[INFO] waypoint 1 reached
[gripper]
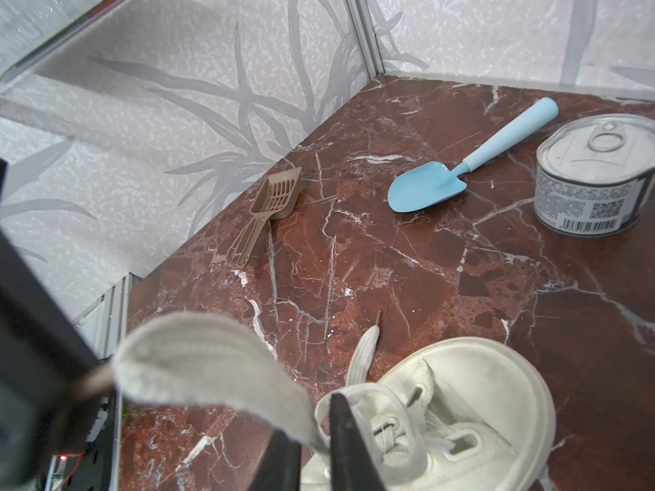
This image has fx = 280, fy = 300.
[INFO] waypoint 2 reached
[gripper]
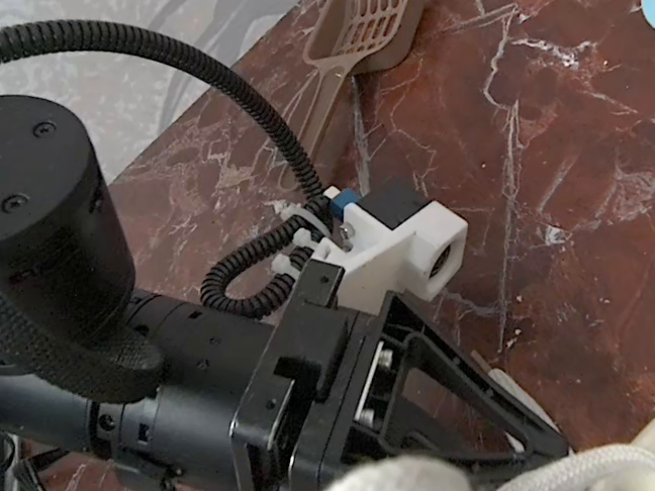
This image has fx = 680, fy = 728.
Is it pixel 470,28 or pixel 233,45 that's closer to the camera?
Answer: Pixel 470,28 is nearer.
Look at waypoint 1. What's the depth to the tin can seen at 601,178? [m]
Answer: Approximately 0.219 m.
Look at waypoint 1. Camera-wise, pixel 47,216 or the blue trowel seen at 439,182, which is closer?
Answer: That would be the blue trowel seen at 439,182.
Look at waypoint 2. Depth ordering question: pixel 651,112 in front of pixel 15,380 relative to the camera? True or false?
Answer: false
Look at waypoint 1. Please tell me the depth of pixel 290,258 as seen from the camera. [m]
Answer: Pixel 290,258 sits about 0.408 m away.
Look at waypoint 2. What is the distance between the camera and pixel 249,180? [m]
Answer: Pixel 249,180 sits about 0.508 m away.
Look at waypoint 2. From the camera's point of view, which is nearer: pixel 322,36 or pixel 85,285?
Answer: Pretty sure it's pixel 85,285.
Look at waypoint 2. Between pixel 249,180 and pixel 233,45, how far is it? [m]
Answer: roughly 0.222 m
